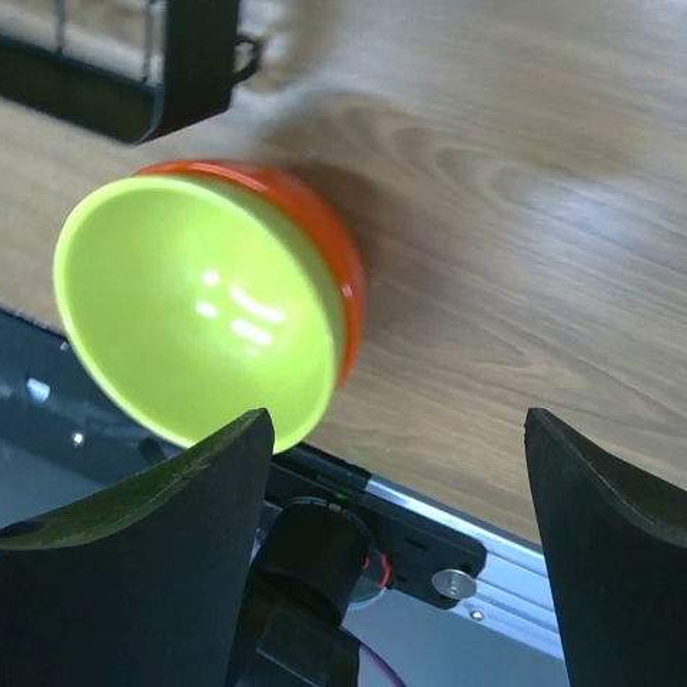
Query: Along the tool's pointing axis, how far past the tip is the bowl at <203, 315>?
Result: Around 0.088 m to go.
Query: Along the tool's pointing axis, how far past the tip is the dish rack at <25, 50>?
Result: Around 0.147 m to go.
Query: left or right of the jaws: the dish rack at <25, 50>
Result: Confirmed: left.
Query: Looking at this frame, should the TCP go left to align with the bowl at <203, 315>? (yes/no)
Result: Yes.
